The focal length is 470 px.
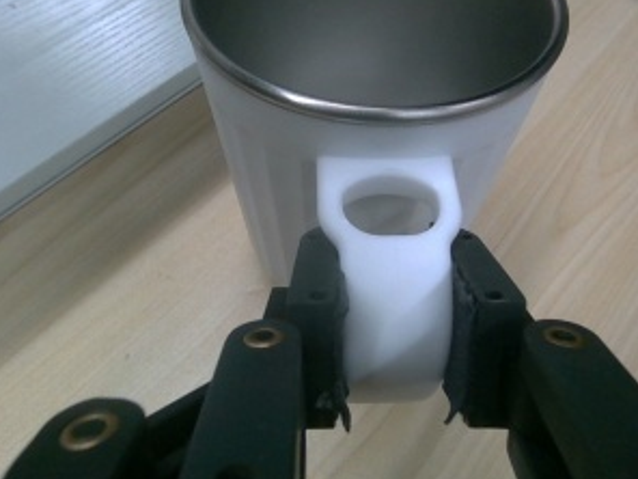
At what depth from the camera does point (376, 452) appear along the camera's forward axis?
6.04 inches

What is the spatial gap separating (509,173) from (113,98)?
6.97 inches

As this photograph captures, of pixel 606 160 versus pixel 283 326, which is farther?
pixel 606 160

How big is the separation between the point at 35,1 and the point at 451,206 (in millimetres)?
247

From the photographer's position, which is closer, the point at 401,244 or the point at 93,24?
the point at 401,244

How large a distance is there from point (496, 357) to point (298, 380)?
0.033 metres

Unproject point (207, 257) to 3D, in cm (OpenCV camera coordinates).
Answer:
(-4.3, 0.7, 18.6)

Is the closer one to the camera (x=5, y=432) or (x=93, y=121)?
(x=5, y=432)

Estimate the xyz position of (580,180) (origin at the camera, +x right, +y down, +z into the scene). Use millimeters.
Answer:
(118, -27, 205)

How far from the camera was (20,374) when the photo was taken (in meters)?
0.165

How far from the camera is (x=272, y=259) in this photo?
0.541 ft

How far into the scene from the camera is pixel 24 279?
181 millimetres

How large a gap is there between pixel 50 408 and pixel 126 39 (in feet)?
0.533

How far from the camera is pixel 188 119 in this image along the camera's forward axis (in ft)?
0.719

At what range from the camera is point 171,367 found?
0.166 m

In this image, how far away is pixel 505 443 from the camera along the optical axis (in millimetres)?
154

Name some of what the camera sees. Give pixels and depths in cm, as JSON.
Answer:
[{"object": "handle", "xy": [391, 266], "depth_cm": 8.2}]

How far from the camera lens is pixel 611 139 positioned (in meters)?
0.217
